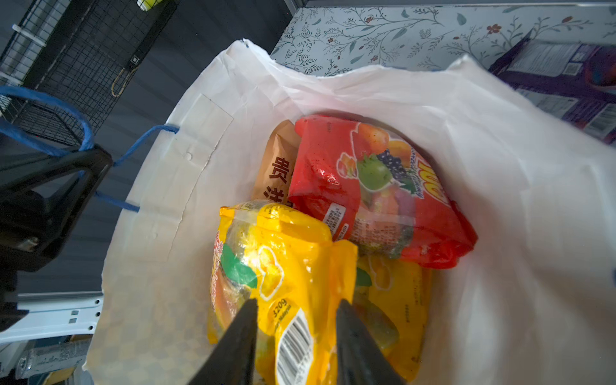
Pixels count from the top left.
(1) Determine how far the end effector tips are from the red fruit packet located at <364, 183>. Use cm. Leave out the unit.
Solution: 12.2
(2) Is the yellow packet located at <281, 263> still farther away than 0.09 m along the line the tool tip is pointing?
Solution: No.
